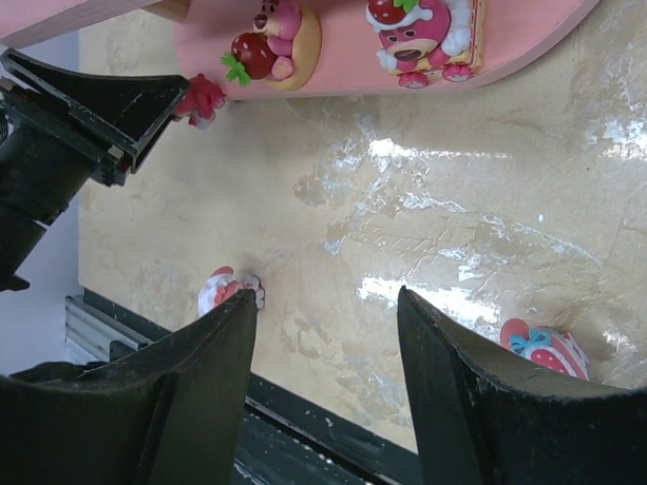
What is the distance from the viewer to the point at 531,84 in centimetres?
23.8

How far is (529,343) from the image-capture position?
0.647ft

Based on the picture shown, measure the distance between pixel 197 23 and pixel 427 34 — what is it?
284mm

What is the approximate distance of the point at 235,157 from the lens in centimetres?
41.5

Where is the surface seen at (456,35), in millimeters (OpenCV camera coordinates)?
(66, -102, 203)

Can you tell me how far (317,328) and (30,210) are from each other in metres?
0.231

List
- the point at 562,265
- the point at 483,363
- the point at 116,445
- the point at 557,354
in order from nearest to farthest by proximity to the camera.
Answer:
the point at 116,445 → the point at 483,363 → the point at 557,354 → the point at 562,265

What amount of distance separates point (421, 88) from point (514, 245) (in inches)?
4.72

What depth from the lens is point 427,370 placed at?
0.100 m

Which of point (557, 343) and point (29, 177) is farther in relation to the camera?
point (29, 177)

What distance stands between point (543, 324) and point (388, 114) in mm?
173

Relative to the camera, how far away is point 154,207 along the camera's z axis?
524 mm

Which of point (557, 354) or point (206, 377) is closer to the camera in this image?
point (206, 377)

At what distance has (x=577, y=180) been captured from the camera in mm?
225

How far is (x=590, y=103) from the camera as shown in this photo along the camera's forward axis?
219 mm

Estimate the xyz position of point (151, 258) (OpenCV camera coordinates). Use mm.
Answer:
(-221, 21, 534)

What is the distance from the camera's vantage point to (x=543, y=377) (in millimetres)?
69

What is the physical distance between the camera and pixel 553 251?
234 mm

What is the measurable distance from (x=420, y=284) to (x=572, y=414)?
0.248 meters

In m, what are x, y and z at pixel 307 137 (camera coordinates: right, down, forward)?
(-0.013, -0.089, 0.352)

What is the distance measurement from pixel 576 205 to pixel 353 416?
0.227m

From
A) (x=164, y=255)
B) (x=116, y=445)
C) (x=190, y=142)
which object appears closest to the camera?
(x=116, y=445)

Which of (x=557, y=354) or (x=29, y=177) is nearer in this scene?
(x=557, y=354)
